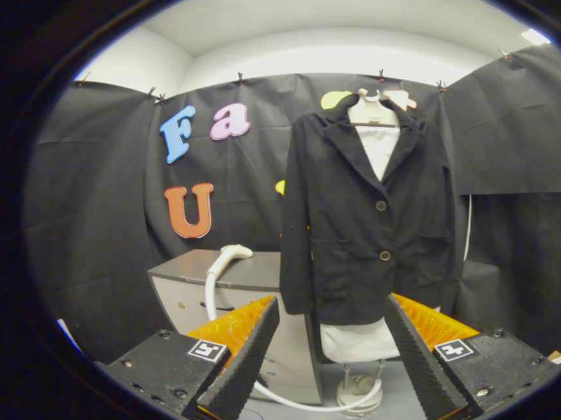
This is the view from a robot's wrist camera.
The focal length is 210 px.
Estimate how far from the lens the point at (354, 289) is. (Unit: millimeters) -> About 404 millimeters
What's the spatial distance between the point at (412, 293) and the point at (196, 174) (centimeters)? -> About 106.6 centimeters
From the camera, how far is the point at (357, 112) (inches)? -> About 18.5 inches
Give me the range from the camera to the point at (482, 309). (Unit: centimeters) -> About 51.9 centimeters
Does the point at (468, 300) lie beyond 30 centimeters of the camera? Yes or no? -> Yes
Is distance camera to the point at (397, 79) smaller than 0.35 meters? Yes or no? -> No
